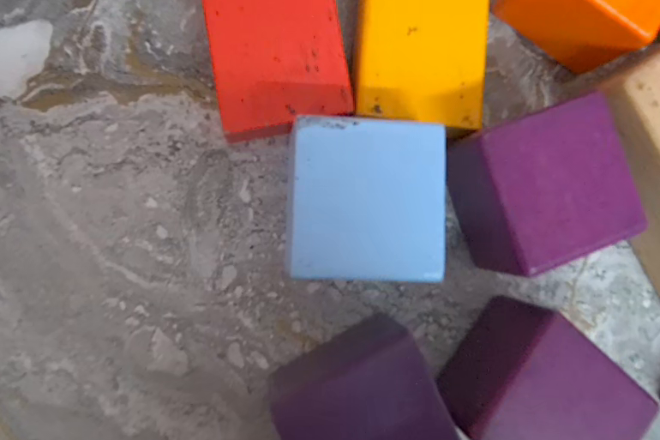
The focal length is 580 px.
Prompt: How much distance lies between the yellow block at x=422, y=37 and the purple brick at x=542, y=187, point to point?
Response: 4.1 centimetres

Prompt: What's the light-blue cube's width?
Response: 3.0 centimetres

